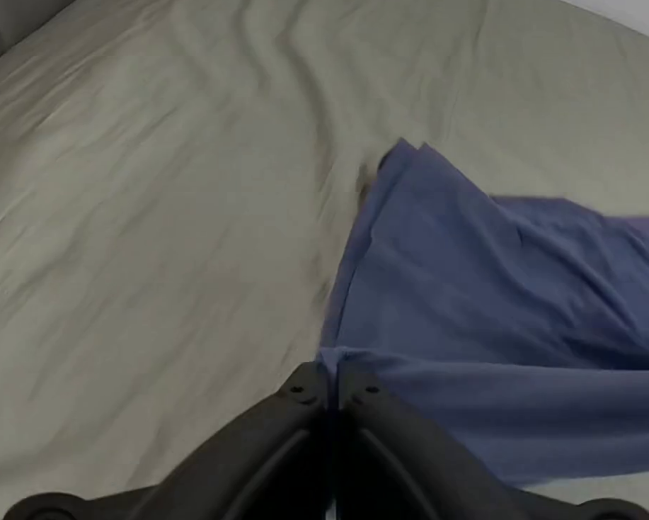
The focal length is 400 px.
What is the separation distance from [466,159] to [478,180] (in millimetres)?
25

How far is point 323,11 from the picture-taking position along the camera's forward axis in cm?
45.1

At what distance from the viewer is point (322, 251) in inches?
10.77

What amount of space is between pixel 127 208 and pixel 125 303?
7.7 centimetres

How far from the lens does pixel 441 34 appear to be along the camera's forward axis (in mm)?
450

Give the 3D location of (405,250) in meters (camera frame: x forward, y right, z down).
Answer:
(0.270, 0.055, -0.006)

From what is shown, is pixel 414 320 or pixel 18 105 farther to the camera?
pixel 18 105

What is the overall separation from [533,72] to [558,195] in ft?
0.710

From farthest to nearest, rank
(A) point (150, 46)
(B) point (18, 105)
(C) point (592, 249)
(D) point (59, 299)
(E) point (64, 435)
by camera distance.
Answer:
1. (A) point (150, 46)
2. (B) point (18, 105)
3. (C) point (592, 249)
4. (D) point (59, 299)
5. (E) point (64, 435)

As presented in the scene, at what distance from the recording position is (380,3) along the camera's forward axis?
0.483 metres

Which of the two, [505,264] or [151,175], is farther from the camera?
[151,175]

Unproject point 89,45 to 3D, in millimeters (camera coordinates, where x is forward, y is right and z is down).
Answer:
(389, -293, -250)

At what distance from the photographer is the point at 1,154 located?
0.292m

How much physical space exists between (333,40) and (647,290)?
0.414m

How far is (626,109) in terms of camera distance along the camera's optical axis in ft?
1.370

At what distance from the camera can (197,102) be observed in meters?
0.341

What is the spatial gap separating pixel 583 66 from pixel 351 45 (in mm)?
360

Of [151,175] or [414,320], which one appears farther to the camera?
[151,175]

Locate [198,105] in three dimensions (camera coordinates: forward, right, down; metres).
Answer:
(0.339, -0.117, -0.139)

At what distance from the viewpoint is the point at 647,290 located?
26.5 centimetres

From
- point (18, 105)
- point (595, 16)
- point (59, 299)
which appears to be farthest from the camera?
point (595, 16)

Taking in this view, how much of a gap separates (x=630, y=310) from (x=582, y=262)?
5.7 centimetres

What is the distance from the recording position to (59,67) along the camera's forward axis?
14.34 inches
